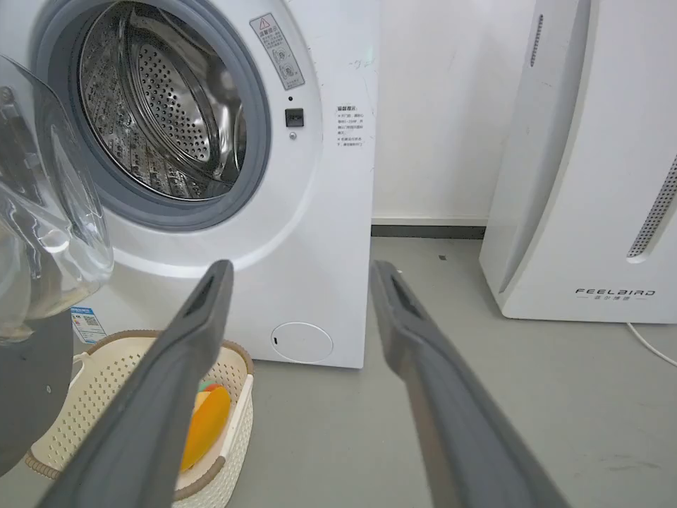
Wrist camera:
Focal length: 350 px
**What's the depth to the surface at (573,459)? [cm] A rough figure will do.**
56 cm from the camera.

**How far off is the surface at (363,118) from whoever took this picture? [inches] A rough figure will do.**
Estimated at 16 in.

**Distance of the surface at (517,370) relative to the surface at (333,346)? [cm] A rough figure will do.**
Close to 36 cm.

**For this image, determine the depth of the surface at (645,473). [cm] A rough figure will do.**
Maybe 54 cm.

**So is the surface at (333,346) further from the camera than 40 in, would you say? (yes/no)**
no

